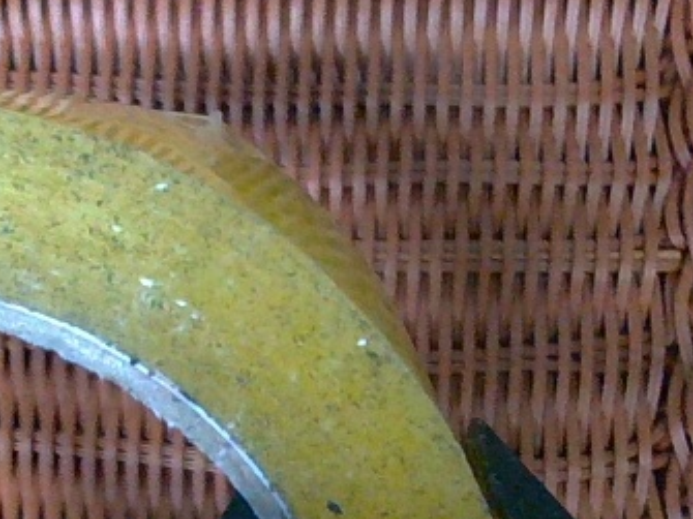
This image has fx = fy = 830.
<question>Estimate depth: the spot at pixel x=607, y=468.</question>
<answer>18.5 cm.</answer>
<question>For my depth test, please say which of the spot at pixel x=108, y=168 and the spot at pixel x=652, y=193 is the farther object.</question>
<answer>The spot at pixel x=652, y=193.</answer>
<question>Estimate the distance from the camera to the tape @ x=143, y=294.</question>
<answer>6.5 cm.</answer>
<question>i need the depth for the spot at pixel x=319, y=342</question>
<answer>6.8 cm.</answer>
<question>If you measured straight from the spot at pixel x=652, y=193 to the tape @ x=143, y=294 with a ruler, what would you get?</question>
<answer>14.9 cm.</answer>
